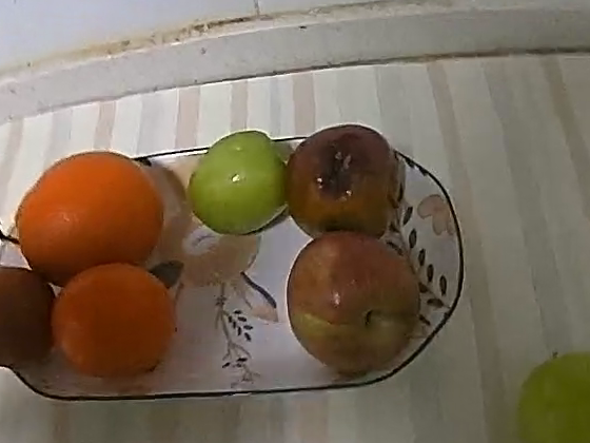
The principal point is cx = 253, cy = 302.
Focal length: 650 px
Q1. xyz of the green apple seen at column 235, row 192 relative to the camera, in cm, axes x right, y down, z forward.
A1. -0.9, -6.3, 34.4

